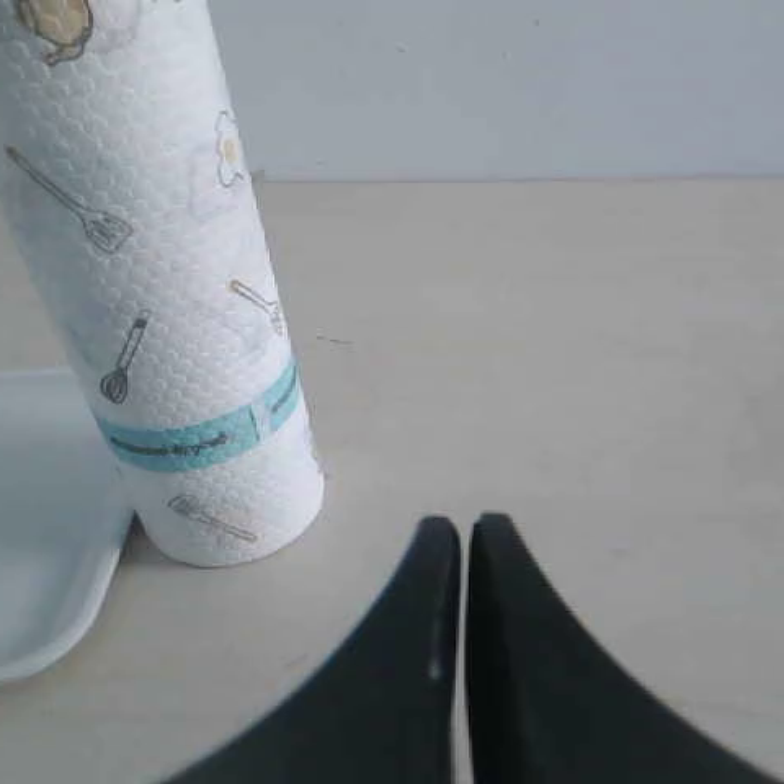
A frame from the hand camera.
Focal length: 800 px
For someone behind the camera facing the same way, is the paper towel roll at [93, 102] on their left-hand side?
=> Yes.
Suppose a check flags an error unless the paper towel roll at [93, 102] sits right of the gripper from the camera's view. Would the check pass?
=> No.
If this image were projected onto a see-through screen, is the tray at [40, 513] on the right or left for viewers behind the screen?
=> Right.
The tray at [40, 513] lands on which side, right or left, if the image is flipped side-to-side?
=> Right.
